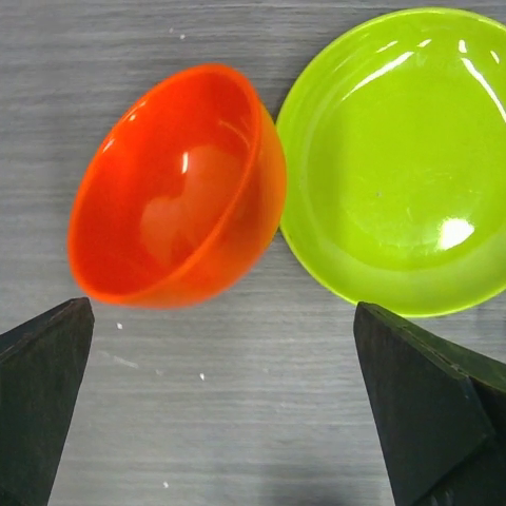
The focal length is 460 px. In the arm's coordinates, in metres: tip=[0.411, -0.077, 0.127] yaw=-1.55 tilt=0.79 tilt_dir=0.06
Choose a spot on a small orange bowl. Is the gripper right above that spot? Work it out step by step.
Small orange bowl: at (181, 192)
Going straight down, the gripper lands at: (224, 294)
Offset right in the image ~ -0.023 m
Offset up in the image ~ 0.042 m
Image right, in the arm's axes = (cos(yaw), sin(yaw)) = (cos(-1.55), sin(-1.55)) = (0.021, -1.000)
Image up, in the arm's axes = (-sin(yaw), cos(yaw)) = (1.000, 0.021)
Move = offset right * image right + offset up * image up = -0.023 * (0.021, -1.000) + 0.042 * (1.000, 0.021) = (0.042, 0.024) m
New position = tip + move = (0.411, -0.077) + (0.042, 0.024) = (0.453, -0.053) m
Distance to move = sqrt(0.042**2 + 0.024**2) = 0.048 m
Lined up (within 0.02 m)? 0.048 >= 0.02, so no
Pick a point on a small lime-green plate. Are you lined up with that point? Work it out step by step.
Small lime-green plate: at (426, 121)
Going straight down, the gripper lands at: (224, 294)
Offset right in the image ~ 0.102 m
Offset up in the image ~ 0.080 m
Image right, in the arm's axes = (cos(yaw), sin(yaw)) = (cos(-1.55), sin(-1.55)) = (0.021, -1.000)
Image up, in the arm's axes = (-sin(yaw), cos(yaw)) = (1.000, 0.021)
Move = offset right * image right + offset up * image up = 0.102 * (0.021, -1.000) + 0.080 * (1.000, 0.021) = (0.082, -0.100) m
New position = tip + move = (0.411, -0.077) + (0.082, -0.100) = (0.493, -0.177) m
Distance to move = sqrt(0.082**2 + (-0.100)**2) = 0.129 m
Lined up (within 0.02 m)? 0.129 >= 0.02, so no
